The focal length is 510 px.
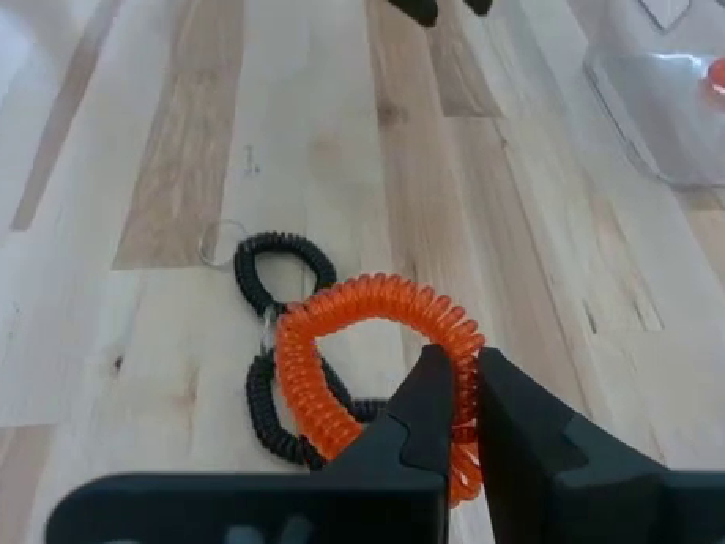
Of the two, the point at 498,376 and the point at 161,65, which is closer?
the point at 498,376

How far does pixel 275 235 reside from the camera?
0.828ft

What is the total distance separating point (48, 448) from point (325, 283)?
124mm

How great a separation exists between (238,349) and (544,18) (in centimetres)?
35.8

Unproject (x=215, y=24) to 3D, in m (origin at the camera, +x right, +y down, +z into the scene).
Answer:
(-0.103, -0.174, 0.374)

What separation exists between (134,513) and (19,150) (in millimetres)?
316

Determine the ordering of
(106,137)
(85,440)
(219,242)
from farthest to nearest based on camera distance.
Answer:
(106,137) > (219,242) > (85,440)

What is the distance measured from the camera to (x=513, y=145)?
1.016ft

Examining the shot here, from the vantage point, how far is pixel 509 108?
1.088 feet

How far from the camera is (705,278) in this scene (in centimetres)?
25.3

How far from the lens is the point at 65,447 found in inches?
7.92

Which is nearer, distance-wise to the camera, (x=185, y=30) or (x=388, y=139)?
(x=388, y=139)

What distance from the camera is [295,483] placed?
0.119 feet

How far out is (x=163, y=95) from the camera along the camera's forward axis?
0.325 metres

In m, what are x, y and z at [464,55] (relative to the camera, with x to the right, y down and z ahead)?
(0.073, -0.155, 0.364)

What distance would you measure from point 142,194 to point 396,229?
0.132m

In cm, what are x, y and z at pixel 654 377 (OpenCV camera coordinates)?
(13.3, 4.8, 22.0)

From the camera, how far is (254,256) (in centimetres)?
24.8

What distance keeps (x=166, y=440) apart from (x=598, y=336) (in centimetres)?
19.1

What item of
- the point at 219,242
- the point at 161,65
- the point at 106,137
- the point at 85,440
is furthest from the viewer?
the point at 161,65

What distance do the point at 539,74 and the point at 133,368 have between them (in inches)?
12.39

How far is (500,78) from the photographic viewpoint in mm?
350
